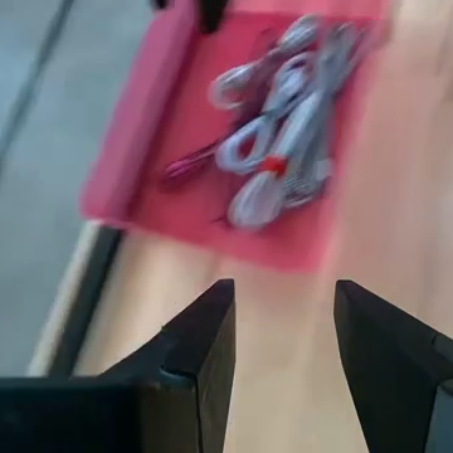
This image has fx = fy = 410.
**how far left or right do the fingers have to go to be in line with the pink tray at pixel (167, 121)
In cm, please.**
9.5 cm left.

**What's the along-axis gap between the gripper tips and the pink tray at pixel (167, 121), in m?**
Roughly 0.291 m.

